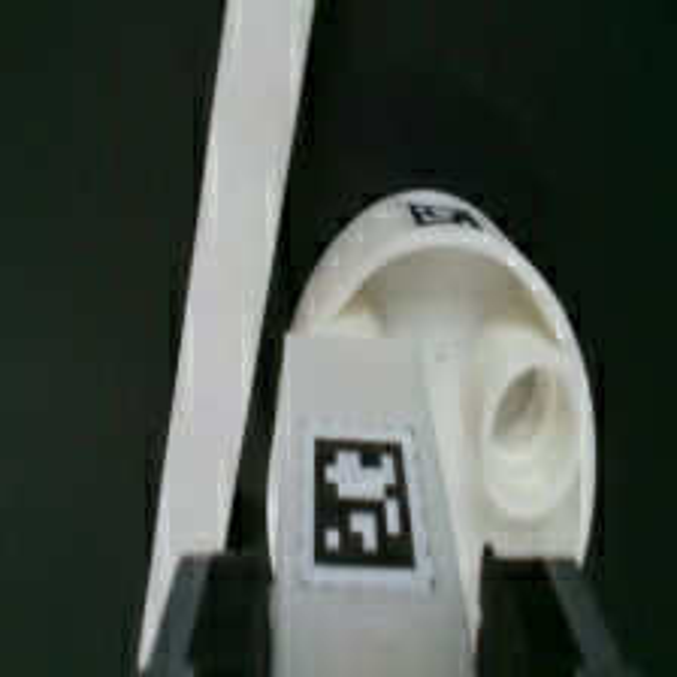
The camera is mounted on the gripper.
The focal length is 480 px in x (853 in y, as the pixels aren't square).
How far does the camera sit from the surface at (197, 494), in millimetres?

142

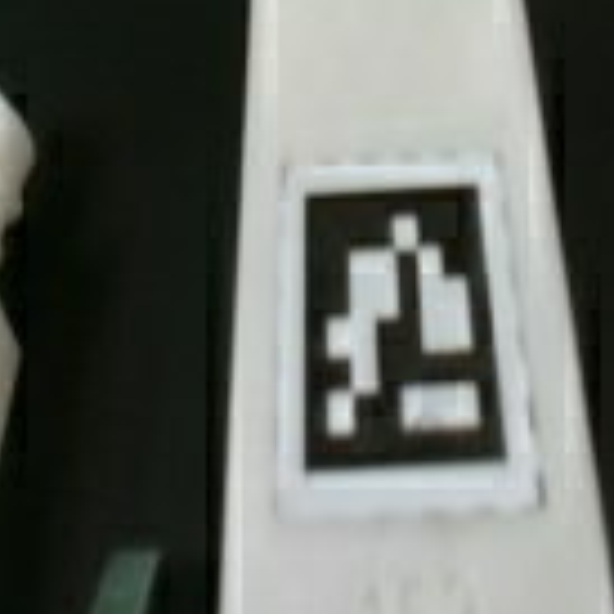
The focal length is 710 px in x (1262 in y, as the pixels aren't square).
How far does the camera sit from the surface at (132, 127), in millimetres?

221

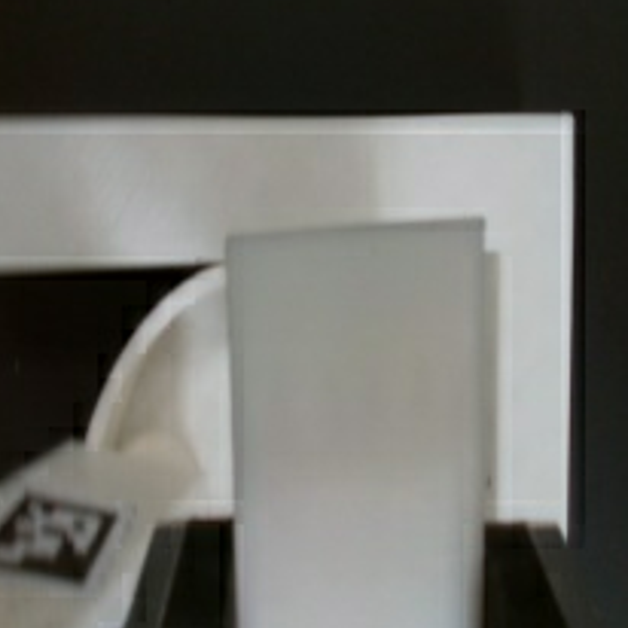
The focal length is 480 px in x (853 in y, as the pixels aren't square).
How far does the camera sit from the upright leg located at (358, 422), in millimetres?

73

